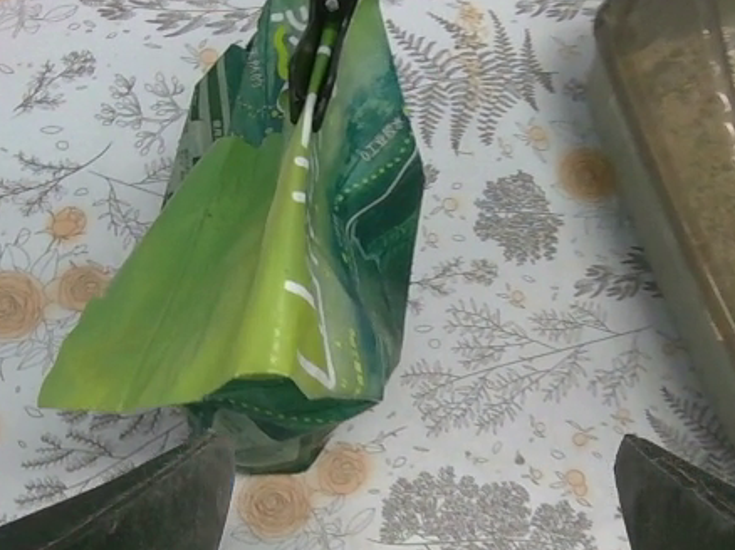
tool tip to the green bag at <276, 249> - 80 mm
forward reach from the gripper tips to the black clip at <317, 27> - 146 mm
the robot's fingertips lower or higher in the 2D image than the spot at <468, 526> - higher
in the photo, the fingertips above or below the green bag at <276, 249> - below
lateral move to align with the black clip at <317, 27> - 37 mm left
